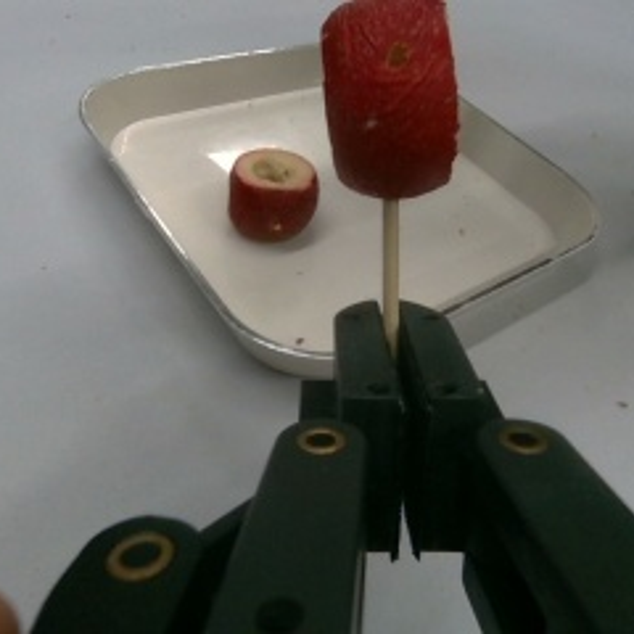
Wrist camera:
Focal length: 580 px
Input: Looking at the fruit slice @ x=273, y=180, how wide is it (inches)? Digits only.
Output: 1.1
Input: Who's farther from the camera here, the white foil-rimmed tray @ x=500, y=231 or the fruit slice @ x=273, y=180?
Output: white foil-rimmed tray
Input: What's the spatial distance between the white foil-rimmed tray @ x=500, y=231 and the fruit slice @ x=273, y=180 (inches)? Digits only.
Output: 3.5
